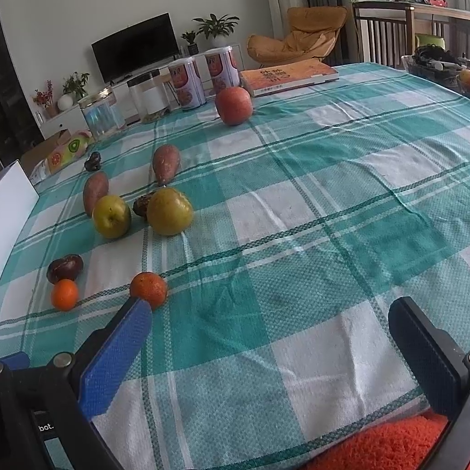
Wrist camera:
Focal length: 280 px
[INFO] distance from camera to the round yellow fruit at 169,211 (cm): 26
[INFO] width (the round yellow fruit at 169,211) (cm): 5
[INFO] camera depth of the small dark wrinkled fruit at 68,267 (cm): 24
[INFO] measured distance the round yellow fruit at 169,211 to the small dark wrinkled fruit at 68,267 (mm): 131
